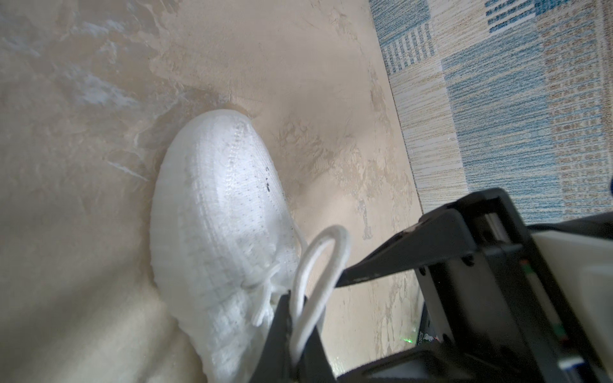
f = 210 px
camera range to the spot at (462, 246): 10 cm
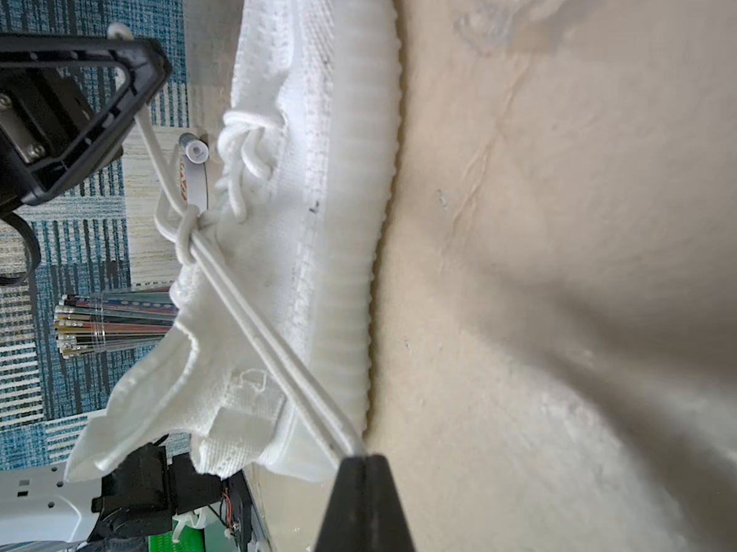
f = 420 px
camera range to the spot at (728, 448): 7 cm
